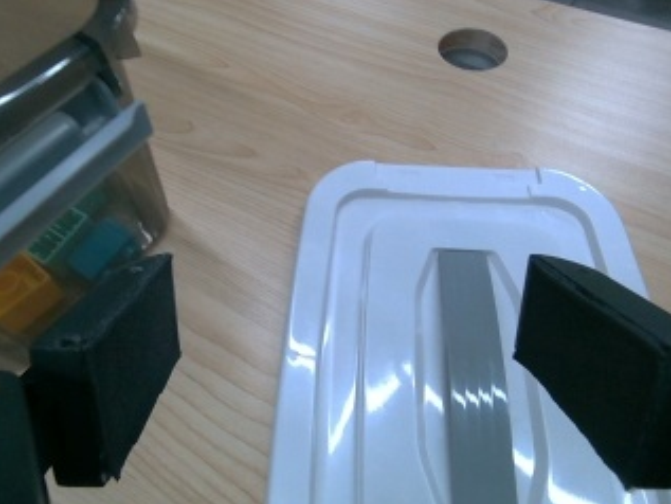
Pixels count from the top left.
The z-distance from the camera to the point at <600, 142> is 29.3 centimetres.
The grey strip handle near <477, 358> appears at a camera distance of 20.8 centimetres.
From the lens, the point at <70, 424> is about 6.4 centimetres away.
The point at <119, 443> appears at a camera distance of 7.0 centimetres.
Of the point at <17, 134> and the point at <307, 189>, the more remote from the camera is the point at <307, 189>.
The camera sees the point at <172, 409> at a depth of 20.6 centimetres.
The camera is separated from the point at <3, 58> by 26.6 centimetres.
A string stretched from the point at <70, 424> to the grey strip handle near <477, 358> would measure 17.8 centimetres.
